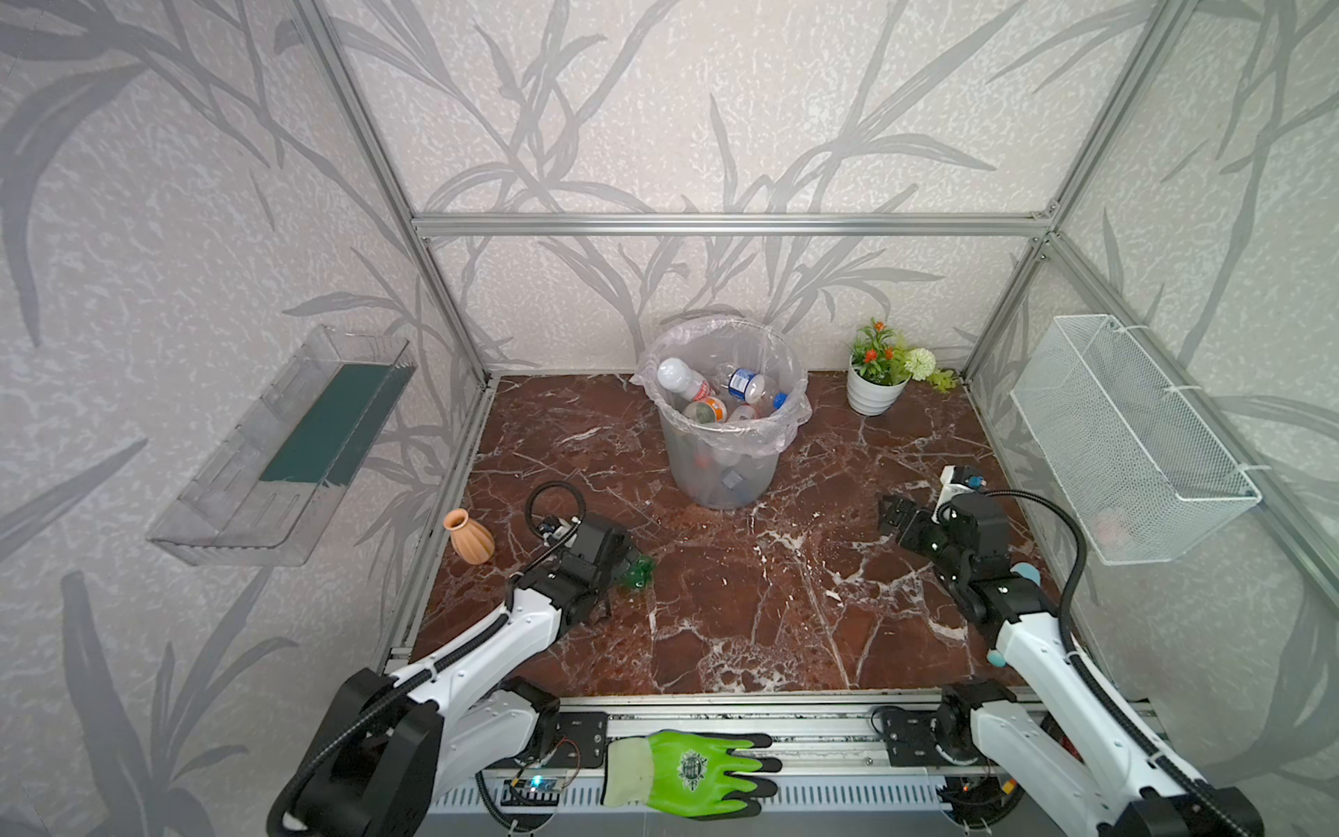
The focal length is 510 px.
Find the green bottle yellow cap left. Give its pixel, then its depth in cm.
(644, 572), 87.6 cm
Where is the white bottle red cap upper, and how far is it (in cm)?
(675, 374), 87.2 cm
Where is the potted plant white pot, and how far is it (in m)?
(866, 398), 1.094 m
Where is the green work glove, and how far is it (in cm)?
(671, 772), 71.4 cm
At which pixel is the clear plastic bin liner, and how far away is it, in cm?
(702, 344), 93.6 cm
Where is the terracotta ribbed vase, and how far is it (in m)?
(474, 543), 0.875 m
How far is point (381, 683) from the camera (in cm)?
43.6
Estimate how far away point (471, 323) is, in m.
1.150
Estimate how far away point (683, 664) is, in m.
0.825
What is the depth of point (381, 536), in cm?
90.9
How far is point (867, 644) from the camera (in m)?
0.842
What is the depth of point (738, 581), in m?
0.908
